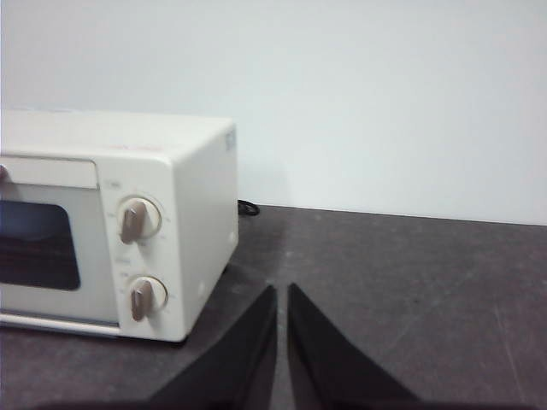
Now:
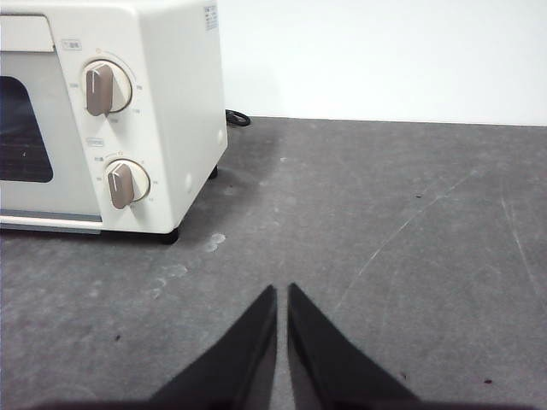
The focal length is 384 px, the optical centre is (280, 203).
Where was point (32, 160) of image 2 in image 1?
[63, 271]
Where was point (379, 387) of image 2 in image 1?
on the gripper
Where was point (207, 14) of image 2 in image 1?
[228, 139]
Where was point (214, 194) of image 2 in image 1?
[223, 292]
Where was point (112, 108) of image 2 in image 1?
[142, 235]
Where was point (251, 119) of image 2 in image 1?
[260, 208]
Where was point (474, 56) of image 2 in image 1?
[467, 161]
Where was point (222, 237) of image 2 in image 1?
hidden
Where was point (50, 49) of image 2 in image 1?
[94, 186]
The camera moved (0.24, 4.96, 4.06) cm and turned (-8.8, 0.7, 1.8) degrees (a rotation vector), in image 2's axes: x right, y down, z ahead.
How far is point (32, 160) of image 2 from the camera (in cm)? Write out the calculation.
Match in image 1: (63, 271)
Lens distortion: small
Without the rotation = (63, 271) rotated by (8.8, -0.7, -1.8) degrees = (62, 218)
Parallax in y = 218 − 160 = 58 px
Pixels from centre = 218 − 203 = 15 px
Depth = (focal length × move down − pixels from centre × move ahead) ÷ parallax = (384 × 4.96 − 15 × 4.06) ÷ 58 = (1904.64 − 60.9) ÷ 58 = 1843.74 ÷ 58 = 31.8 cm
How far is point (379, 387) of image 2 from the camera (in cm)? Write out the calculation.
Match in image 1: it moves with the camera, so can't triangulate
Depth by eye ≈ 6.9 cm
